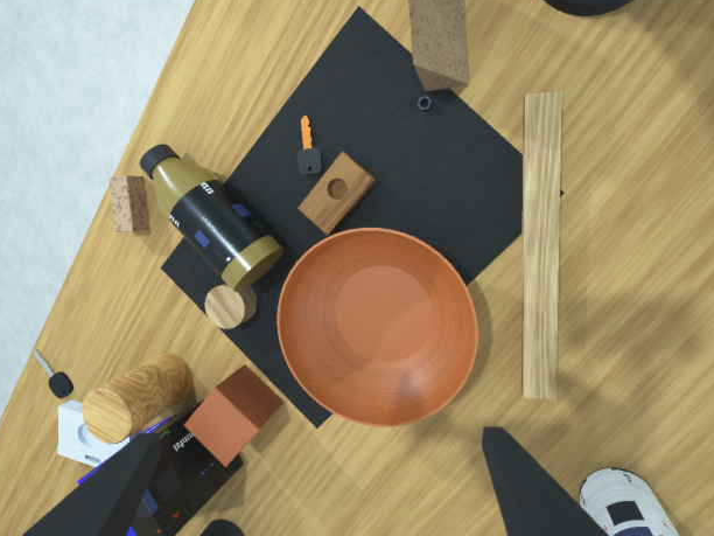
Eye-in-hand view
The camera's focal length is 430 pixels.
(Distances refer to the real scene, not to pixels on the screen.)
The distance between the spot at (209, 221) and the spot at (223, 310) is 8.6 cm.
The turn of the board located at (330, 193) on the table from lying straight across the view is 49°.
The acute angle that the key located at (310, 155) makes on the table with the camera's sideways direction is 85°.
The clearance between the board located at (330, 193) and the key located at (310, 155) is 0.7 cm.
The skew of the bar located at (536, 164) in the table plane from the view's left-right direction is 87°.
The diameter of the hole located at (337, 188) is 1.7 cm.
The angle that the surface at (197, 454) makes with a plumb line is 10°.
